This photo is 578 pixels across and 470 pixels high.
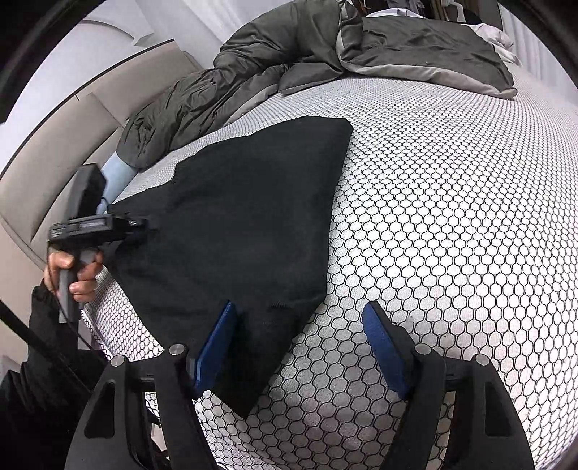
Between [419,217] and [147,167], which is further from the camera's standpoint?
[147,167]

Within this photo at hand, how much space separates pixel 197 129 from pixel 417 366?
75.9 cm

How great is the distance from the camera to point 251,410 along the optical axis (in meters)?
0.108

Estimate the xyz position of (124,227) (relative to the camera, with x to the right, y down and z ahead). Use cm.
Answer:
(-20.5, -2.4, 20.7)

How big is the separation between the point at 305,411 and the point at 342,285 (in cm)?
8.3

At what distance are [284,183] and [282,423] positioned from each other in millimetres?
179

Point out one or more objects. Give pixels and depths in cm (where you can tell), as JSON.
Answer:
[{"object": "pants", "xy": [246, 224], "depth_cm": 17.7}, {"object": "crumpled grey duvet", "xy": [289, 62], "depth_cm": 53.5}, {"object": "beige headboard", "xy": [47, 188]}, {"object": "pale blue pillow", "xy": [116, 174], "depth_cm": 66.6}]

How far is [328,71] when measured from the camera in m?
0.458

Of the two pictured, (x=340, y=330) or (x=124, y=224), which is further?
(x=124, y=224)

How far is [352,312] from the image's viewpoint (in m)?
0.127

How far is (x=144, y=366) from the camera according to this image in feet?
0.196

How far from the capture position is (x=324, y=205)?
164 millimetres

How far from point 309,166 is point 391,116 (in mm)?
174

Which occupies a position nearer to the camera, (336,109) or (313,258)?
(313,258)

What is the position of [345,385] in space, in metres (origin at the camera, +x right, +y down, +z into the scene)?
(0.029, 0.077, 0.102)

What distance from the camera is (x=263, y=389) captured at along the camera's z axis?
11.5 cm

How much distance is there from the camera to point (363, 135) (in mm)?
231

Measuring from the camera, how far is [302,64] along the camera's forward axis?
0.500 m
